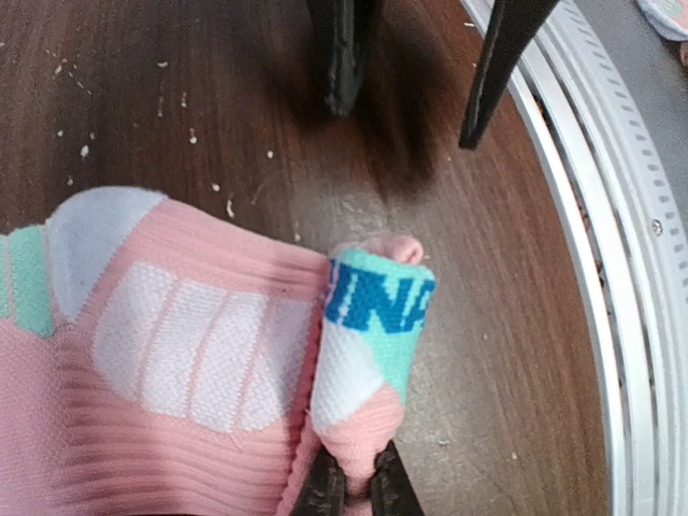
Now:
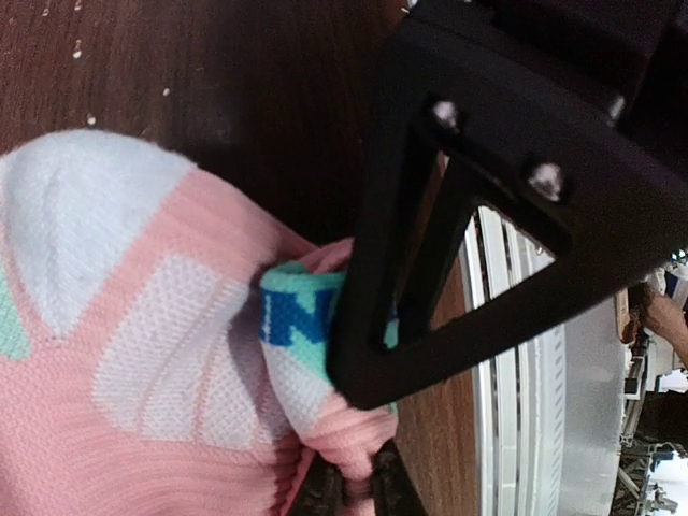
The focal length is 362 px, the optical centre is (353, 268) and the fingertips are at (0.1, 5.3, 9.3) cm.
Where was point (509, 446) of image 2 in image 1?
[644, 443]
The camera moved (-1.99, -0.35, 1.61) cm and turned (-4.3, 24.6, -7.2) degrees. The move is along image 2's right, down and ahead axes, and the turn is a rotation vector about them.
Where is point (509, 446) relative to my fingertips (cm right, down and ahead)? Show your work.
Match in image 1: (644, 443)
Lens distortion: too large to triangulate
Depth by eye ~ 18.2 cm
Right of the camera ~ 9.1 cm
Down from the camera ~ 10.5 cm
Offset = (right, down, depth) - fingertips = (9.1, 10.5, 18.2) - (0.1, 5.3, 9.3) = (9.0, 5.2, 8.9) cm
Would the fingertips close on that exact spot? no
